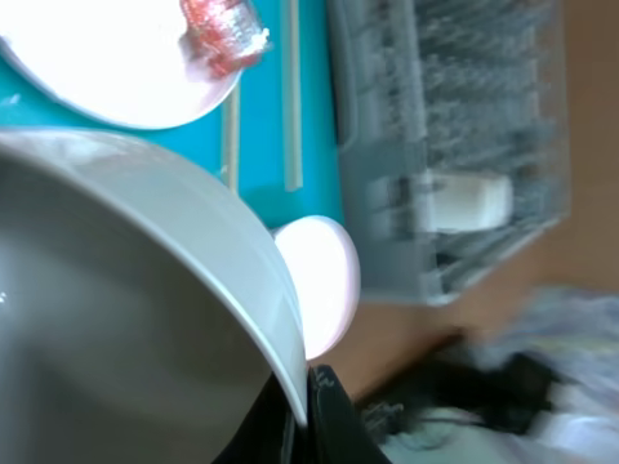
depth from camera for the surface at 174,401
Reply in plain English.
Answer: Somewhere near 5.4 in.
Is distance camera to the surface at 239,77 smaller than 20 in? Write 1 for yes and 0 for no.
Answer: 1
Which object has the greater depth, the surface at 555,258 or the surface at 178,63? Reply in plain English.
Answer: The surface at 555,258 is more distant.
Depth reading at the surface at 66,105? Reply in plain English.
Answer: It's about 10.0 in away.
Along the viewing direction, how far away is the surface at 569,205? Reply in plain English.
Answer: Approximately 35.4 in.
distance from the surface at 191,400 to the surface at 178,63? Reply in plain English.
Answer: Roughly 10.0 in in a straight line.
